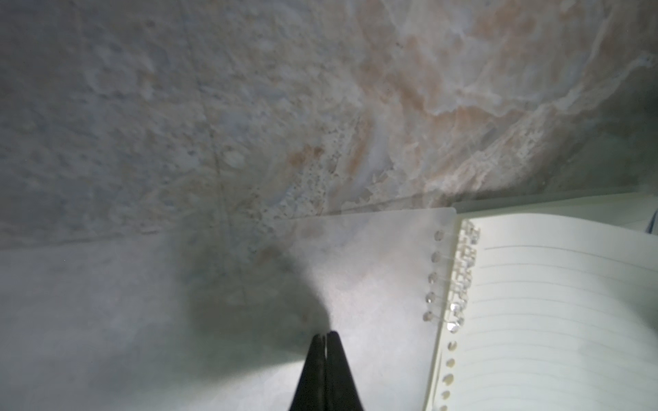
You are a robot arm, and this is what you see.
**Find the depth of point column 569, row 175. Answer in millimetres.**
126

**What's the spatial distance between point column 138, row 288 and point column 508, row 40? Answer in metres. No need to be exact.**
0.16

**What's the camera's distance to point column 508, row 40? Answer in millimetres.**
96

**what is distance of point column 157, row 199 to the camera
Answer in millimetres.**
70

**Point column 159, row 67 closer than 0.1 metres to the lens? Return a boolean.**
true

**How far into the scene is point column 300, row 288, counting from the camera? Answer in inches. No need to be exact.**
4

